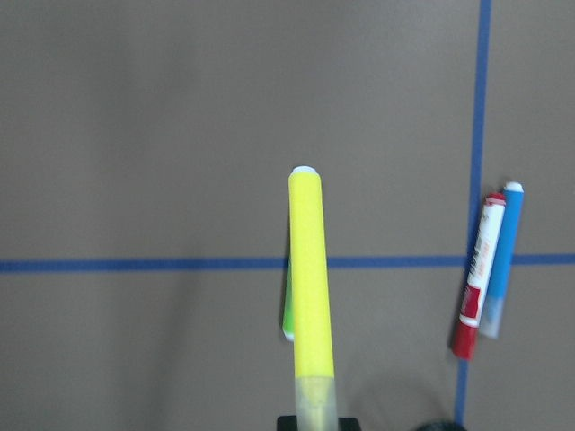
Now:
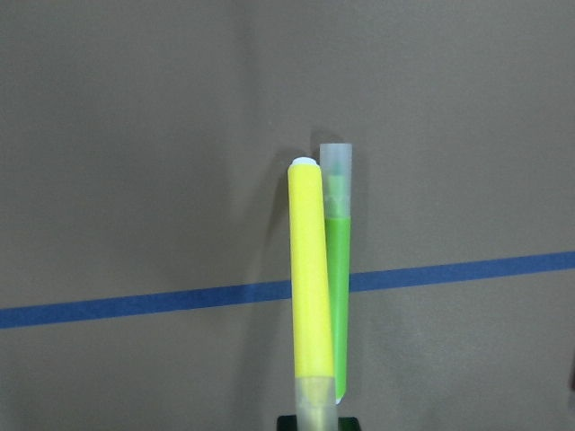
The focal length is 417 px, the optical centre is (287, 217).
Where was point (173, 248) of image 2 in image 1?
[201, 196]
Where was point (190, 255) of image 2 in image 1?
[210, 202]
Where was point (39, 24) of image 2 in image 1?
[141, 59]
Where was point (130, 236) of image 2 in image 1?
[177, 186]
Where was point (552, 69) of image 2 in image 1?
[437, 118]
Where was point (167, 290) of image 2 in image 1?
[194, 221]
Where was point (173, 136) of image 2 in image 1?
[209, 131]
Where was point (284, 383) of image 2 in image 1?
[256, 287]
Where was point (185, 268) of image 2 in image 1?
[206, 209]
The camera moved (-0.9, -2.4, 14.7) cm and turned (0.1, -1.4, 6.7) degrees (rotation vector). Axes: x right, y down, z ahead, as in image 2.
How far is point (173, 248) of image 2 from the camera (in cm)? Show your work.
Match in image 1: (201, 196)
Lens distortion: small
Without the rotation = (201, 196) rotated by (-0.1, 1.4, -6.7) degrees = (210, 206)
Disparity in y = 206 − 248 = -42 px
Pixels from centre = 206 − 217 = -11 px
Depth = (focal length × move down − pixels from centre × move ahead) / disparity = (417 × (-2.4) − (-11) × 14.7) / (-42) = (-1000.8 − (-161.7)) / (-42) = -839.1 / (-42) = 20.0 cm
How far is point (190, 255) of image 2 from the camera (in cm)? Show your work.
Match in image 1: (210, 202)
Lens distortion: small
Without the rotation = (210, 202) rotated by (-0.1, 1.4, -6.7) degrees = (219, 211)
Disparity in y = 211 − 255 = -44 px
Pixels from centre = 211 − 217 = -6 px
Depth = (focal length × move down − pixels from centre × move ahead) / disparity = (417 × (-2.4) − (-6) × 14.7) / (-44) = (-1000.8 − (-88.2)) / (-44) = -912.6 / (-44) = 20.7 cm
